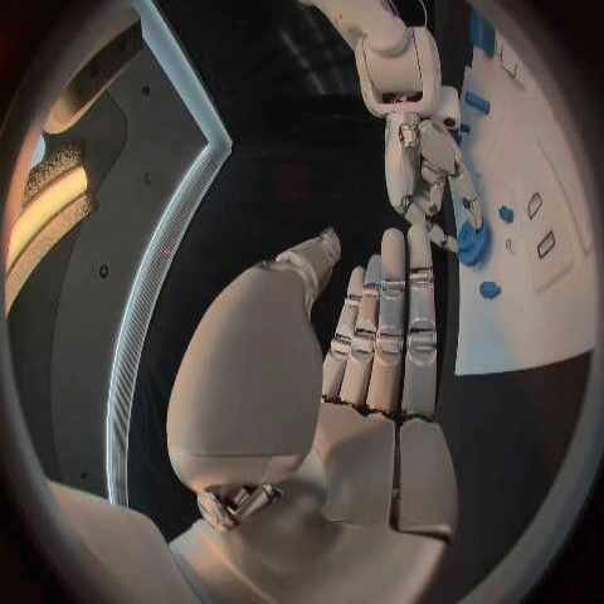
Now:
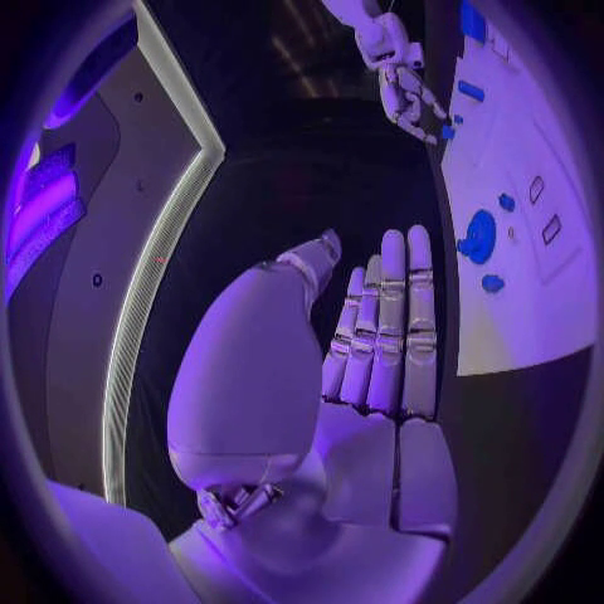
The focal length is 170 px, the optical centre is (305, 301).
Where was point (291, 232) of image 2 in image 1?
[297, 228]
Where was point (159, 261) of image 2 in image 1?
[165, 253]
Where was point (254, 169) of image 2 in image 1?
[261, 164]
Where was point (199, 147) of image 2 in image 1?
[206, 141]
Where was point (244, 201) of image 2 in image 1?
[251, 196]
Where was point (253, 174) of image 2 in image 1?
[260, 169]
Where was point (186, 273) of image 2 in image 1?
[193, 266]
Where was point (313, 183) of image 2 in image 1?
[320, 180]
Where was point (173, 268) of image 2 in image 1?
[179, 261]
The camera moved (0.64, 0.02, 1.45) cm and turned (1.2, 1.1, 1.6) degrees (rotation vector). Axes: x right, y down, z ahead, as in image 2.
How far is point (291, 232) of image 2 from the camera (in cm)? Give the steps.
Same point in image 1: (297, 228)
Lens distortion: too large to triangulate
Estimated depth: about 81.9 cm
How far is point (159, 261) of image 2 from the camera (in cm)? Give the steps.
Same point in image 1: (165, 253)
Lens distortion: too large to triangulate
Estimated depth: about 93.6 cm
